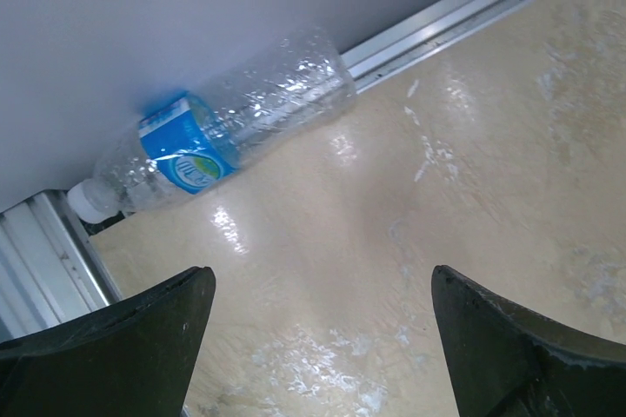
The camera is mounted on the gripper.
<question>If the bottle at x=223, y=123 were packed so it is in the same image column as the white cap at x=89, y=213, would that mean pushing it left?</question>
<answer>yes</answer>
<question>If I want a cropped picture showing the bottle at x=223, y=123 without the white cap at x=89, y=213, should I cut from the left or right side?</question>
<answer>left</answer>
